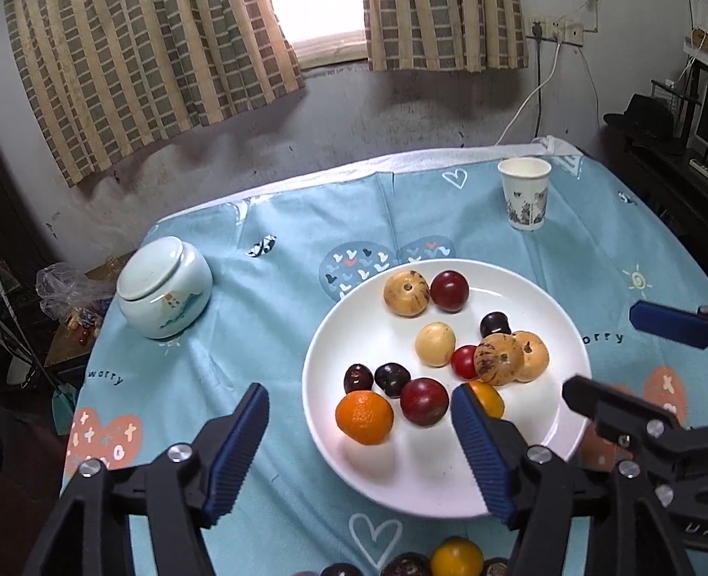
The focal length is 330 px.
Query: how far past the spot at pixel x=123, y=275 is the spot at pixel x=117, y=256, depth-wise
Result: The spot at pixel x=117, y=256 sits 76.3 centimeters further back.
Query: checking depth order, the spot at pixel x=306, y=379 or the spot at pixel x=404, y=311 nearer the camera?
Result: The spot at pixel x=306, y=379 is closest.
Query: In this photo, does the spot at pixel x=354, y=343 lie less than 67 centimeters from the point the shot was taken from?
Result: Yes
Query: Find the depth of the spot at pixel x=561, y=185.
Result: That's 44.3 centimeters.
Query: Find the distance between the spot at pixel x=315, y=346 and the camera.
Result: 29.8 centimeters, roughly.
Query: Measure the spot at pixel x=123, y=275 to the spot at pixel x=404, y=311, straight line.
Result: ~35.1 centimeters
